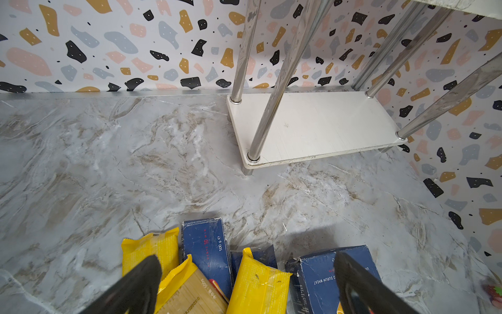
State the distance between the gripper fingertips and the dark blue bag near 264,253. Answer: 25.2 cm
Determine how far the end effector tips are from the slim blue box near 206,244. Answer: 23.2 cm
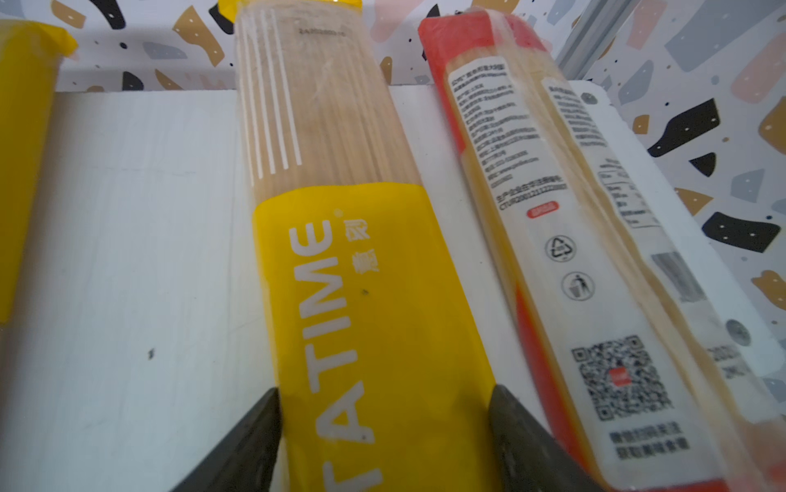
State the distance between the gripper fingertips and the red bag near 531,169. Answer: 11.4 cm
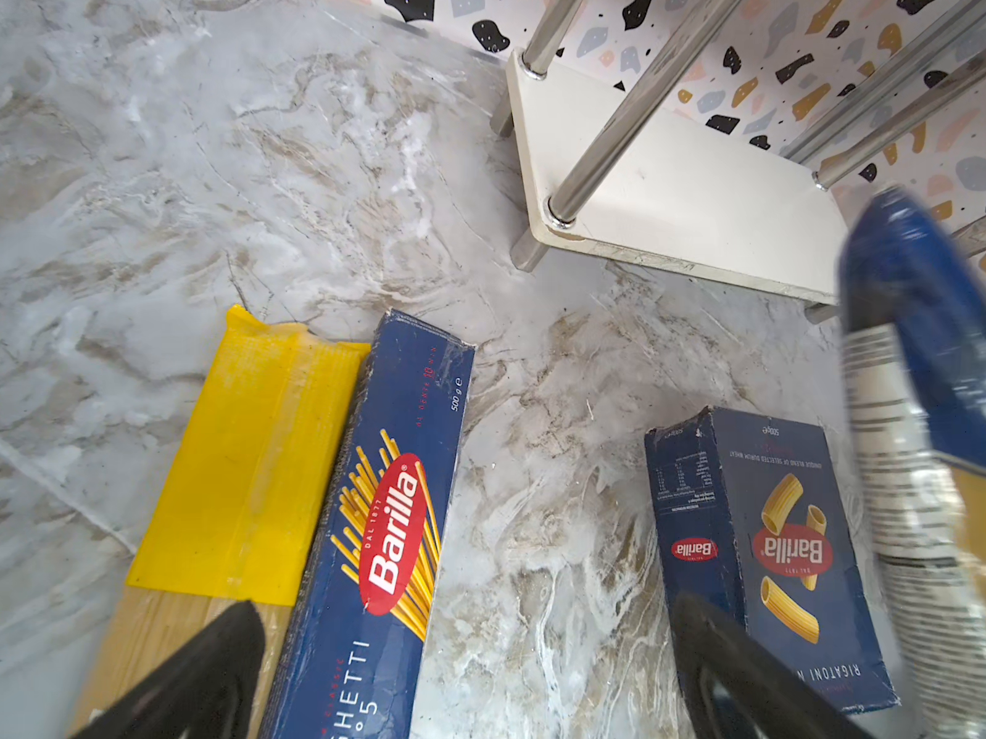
State the distance between the gripper fingertips and the spaghetti box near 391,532. Answer: 15.0 cm
